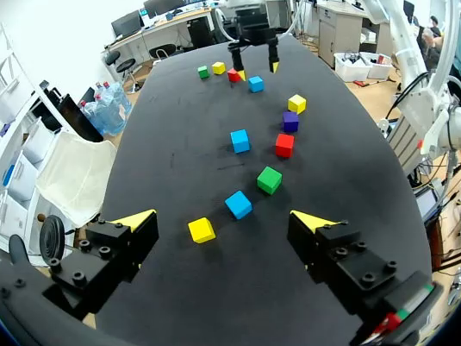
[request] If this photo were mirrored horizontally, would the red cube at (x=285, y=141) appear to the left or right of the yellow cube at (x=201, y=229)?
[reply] left
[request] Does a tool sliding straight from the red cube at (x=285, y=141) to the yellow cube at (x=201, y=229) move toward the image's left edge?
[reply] yes
